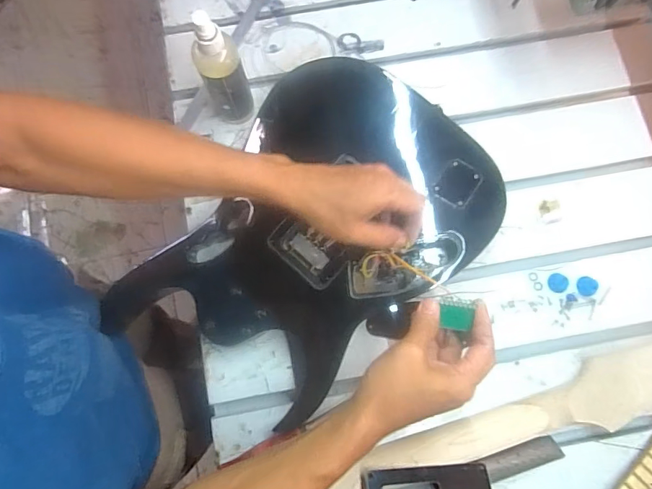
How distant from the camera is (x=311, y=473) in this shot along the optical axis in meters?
0.363

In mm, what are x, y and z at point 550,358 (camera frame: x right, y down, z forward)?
(271, 138, 552)

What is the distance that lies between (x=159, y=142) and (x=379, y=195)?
192mm

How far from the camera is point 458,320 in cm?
42.7

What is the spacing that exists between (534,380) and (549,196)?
0.765 feet

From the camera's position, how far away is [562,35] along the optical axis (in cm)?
64.1

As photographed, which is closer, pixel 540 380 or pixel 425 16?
pixel 540 380

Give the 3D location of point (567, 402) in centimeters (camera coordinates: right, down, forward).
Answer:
(27.5, 17.9, 52.0)

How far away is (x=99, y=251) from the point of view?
1417 millimetres

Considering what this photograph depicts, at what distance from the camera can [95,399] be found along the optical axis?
41.1 cm

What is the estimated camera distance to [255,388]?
543 mm

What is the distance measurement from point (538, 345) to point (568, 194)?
0.199m

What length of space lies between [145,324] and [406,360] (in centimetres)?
85.9

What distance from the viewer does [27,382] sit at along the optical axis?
30.5 cm

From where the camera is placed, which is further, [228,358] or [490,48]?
[490,48]

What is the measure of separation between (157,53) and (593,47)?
1343 millimetres

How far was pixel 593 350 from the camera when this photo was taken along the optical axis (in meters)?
0.545

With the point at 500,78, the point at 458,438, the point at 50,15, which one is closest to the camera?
the point at 458,438

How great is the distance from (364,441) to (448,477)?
18.3 centimetres

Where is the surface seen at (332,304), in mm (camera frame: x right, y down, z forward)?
(10, 93, 713)

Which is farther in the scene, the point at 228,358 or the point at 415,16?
the point at 415,16

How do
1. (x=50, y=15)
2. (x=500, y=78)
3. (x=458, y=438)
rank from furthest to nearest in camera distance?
(x=50, y=15) > (x=500, y=78) > (x=458, y=438)

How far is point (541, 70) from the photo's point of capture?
0.632m
